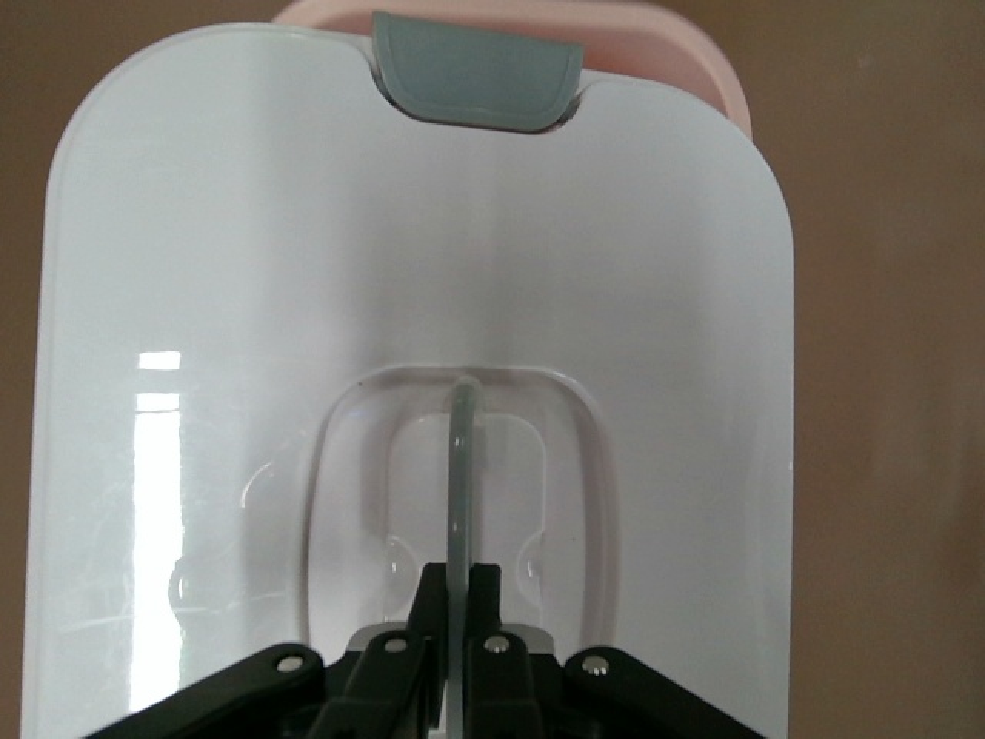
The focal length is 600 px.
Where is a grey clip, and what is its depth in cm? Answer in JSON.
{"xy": [447, 73], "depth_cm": 20.3}
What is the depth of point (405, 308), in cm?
20.9
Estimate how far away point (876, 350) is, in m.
0.47
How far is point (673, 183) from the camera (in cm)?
21.7
